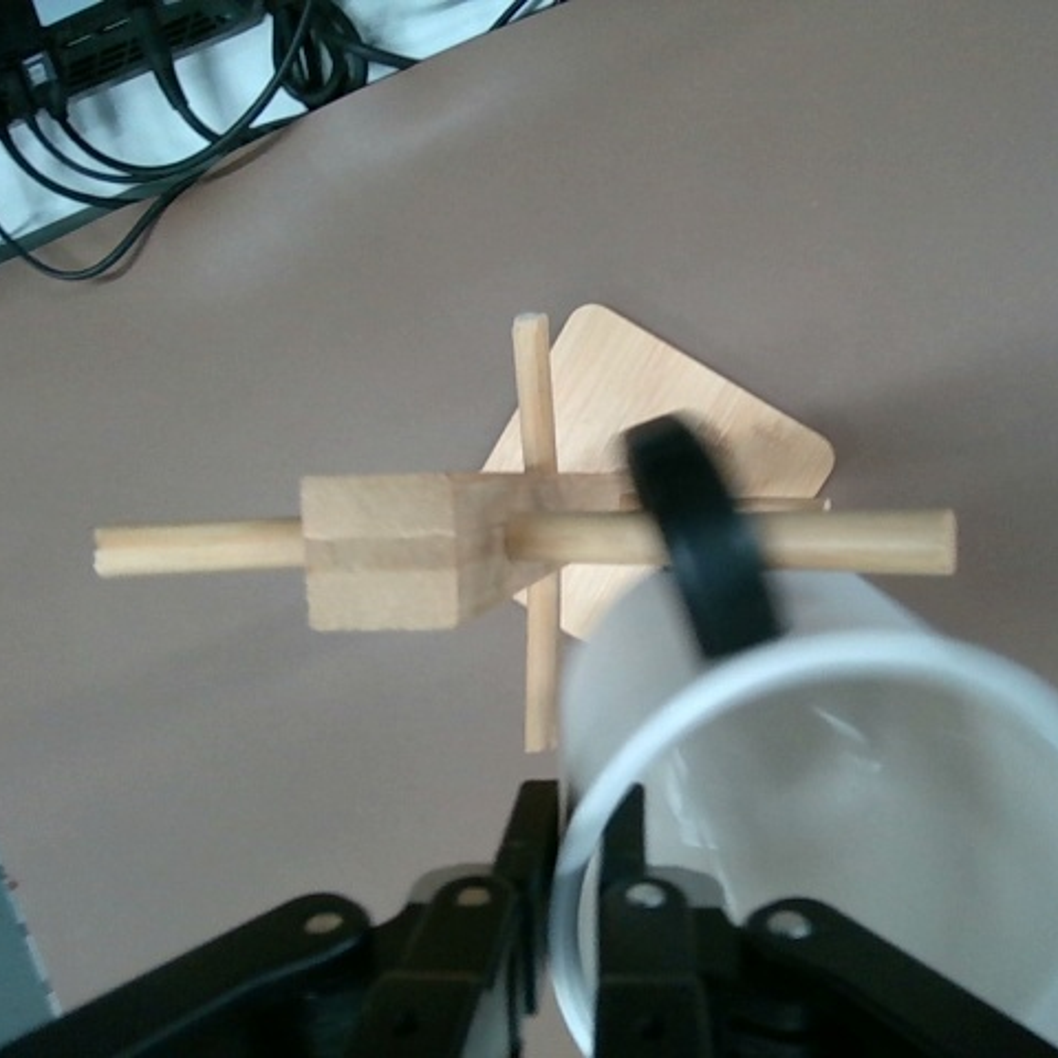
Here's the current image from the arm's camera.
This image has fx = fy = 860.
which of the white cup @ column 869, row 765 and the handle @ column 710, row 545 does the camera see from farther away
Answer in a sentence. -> Depth comparison of the white cup @ column 869, row 765 and the handle @ column 710, row 545: the farther is the white cup.
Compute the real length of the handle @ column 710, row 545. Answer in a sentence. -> In real life, the handle @ column 710, row 545 is about 4.1 centimetres long.
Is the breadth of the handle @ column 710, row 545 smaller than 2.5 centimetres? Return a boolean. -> True
